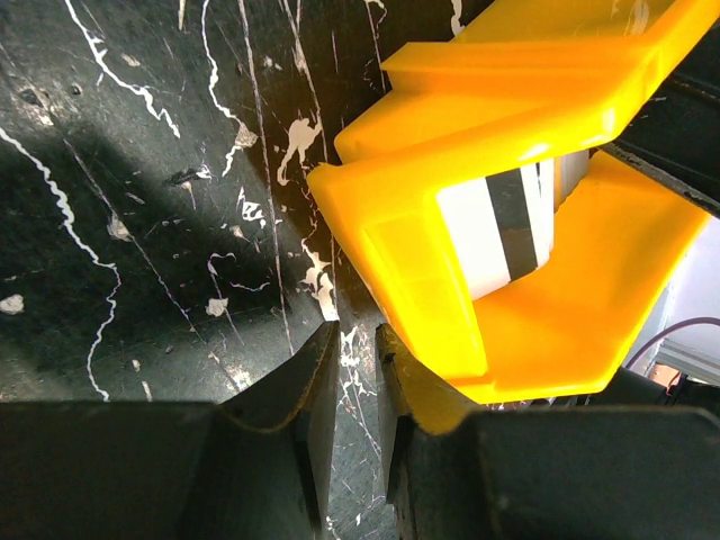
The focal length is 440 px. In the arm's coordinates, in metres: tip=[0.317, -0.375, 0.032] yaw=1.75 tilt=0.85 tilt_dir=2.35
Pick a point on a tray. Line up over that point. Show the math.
Tray: at (563, 327)
Where the gripper would land: (323, 312)
Error right in the image ≈ 0.074 m
Error up in the image ≈ -0.011 m
Image right, in the arm's axes = (cos(yaw), sin(yaw)) = (cos(1.75), sin(1.75)) = (-0.178, 0.984)
Image up, in the arm's axes = (-sin(yaw), cos(yaw)) = (-0.984, -0.178)
Move = error right × image right + error up × image up = 0.074 × (-0.178, 0.984) + (-0.011) × (-0.984, -0.178) = (-0.002, 0.075) m
New position = tip + move = (0.317, -0.375) + (-0.002, 0.075) = (0.315, -0.300) m
Distance to move = √((-0.002)² + 0.075²) = 0.075 m
Already lined up (within 0.02 m)? 0.075 ≥ 0.02, so no
